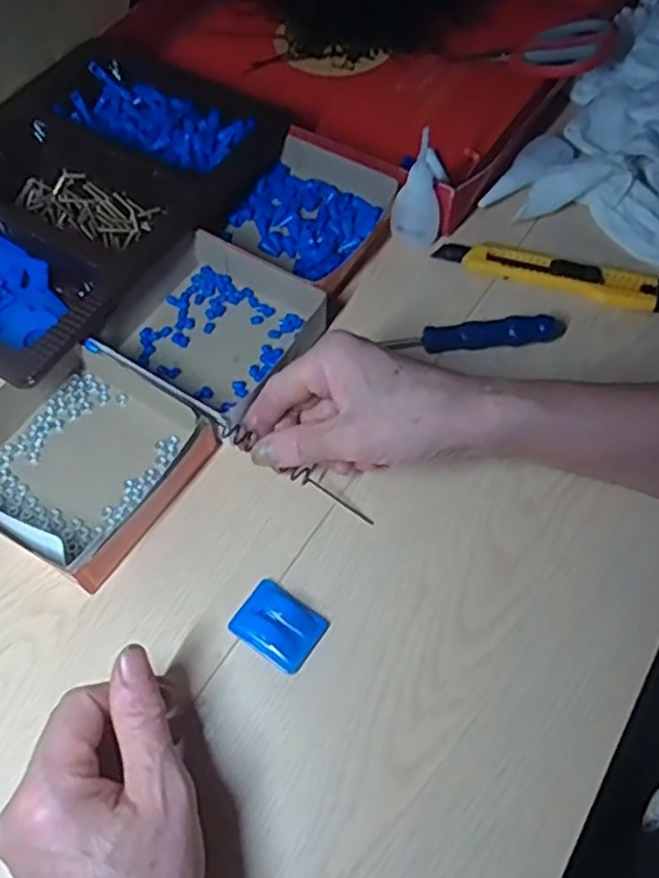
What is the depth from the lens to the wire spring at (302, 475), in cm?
41.5
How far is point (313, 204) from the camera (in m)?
0.497
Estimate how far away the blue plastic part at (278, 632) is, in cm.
38.0
